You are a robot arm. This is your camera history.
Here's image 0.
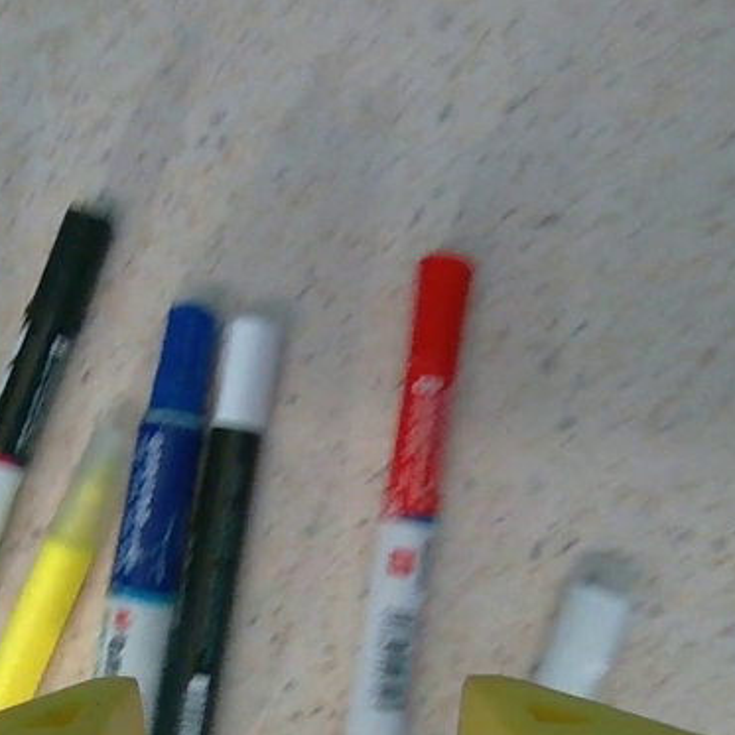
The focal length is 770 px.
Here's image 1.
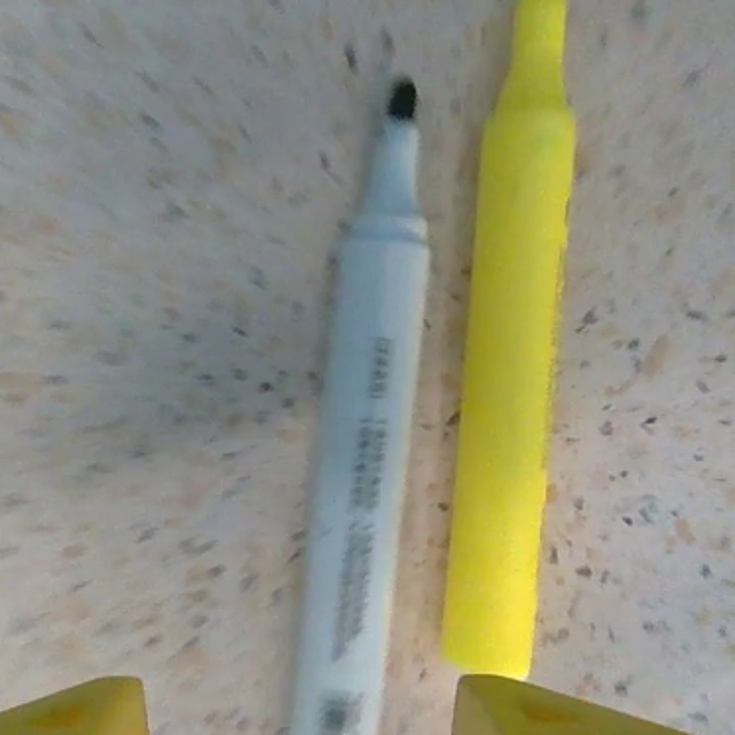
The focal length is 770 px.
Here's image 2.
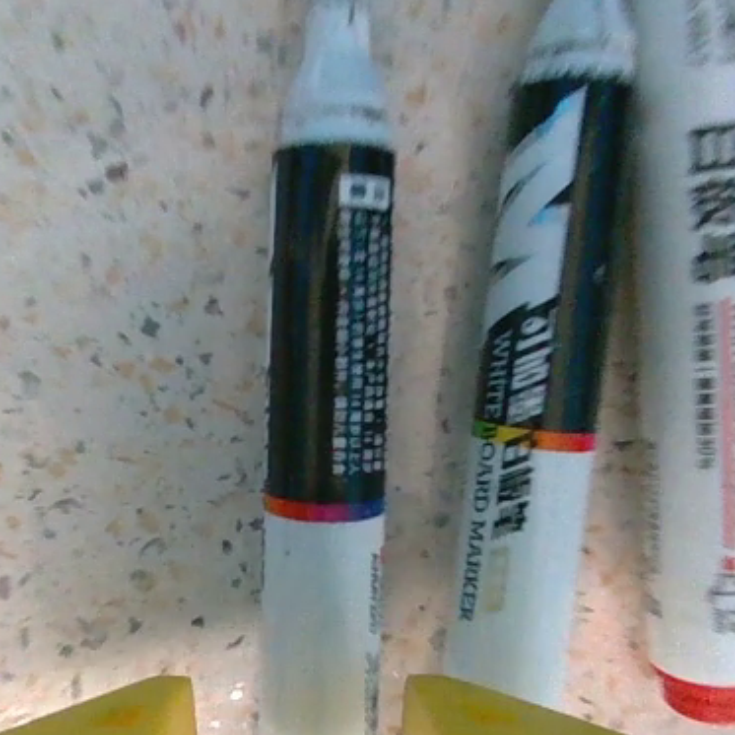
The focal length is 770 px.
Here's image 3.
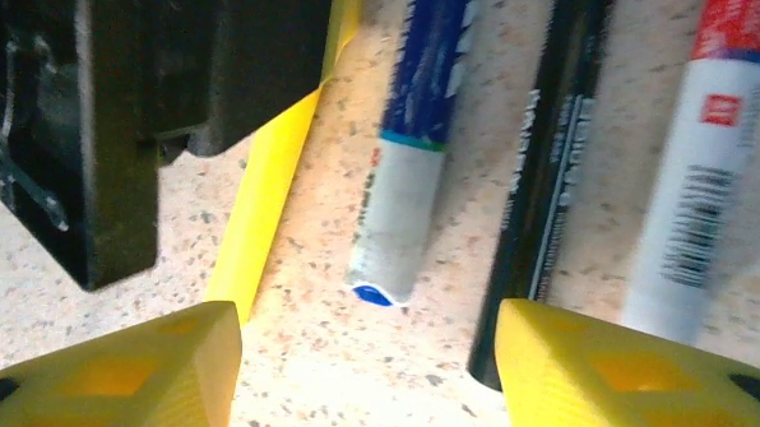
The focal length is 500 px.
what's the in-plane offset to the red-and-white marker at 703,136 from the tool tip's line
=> Translate 7.1 cm to the right and 2.6 cm up.
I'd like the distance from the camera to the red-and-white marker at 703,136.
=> Around 10.5 cm.
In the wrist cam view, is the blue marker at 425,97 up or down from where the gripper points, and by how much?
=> That's 2.5 cm up, gripper frame.
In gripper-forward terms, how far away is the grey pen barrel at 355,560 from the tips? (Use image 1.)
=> The grey pen barrel at 355,560: 3.4 cm.
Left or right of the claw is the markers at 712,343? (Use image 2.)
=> Right.
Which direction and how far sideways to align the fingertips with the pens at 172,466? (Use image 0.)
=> My estimate is 3.4 cm to the left.
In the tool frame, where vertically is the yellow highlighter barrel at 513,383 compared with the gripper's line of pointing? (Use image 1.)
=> Just 2.6 cm up.
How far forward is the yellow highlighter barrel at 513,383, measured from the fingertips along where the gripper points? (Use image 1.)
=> Approx. 4.3 cm.
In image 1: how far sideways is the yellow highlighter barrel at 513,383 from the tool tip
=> Close to 3.3 cm to the right.
